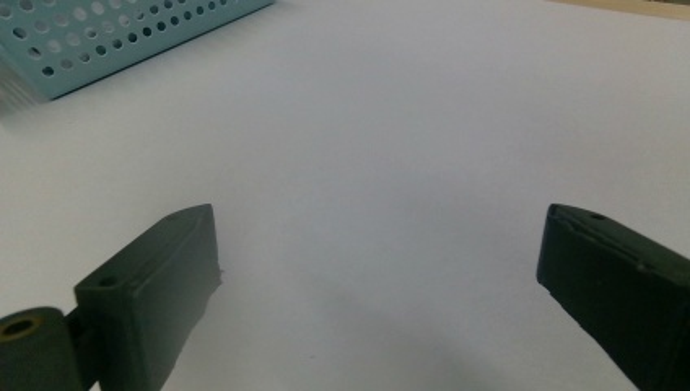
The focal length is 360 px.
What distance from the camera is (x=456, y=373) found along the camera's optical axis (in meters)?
0.13

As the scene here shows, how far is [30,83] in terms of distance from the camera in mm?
291

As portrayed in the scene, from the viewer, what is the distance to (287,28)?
0.36 metres

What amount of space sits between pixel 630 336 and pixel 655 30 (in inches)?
13.41

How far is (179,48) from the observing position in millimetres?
357

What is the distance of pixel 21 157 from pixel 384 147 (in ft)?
0.84

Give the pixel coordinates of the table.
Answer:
(391, 123)

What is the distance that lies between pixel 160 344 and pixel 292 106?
218 millimetres

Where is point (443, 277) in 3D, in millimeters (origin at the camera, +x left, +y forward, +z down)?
(-43, 154, 36)

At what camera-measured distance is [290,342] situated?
14.1 cm

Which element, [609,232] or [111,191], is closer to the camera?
[609,232]

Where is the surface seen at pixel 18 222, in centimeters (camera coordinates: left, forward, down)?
(18.9, 20.4, 1.6)

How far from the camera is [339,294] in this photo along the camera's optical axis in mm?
154

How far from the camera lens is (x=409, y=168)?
8.02 inches

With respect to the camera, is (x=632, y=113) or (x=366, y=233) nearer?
(x=366, y=233)

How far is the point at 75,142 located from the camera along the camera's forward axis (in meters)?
0.26

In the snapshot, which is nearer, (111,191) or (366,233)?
(366,233)

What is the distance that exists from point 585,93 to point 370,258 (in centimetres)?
19.5
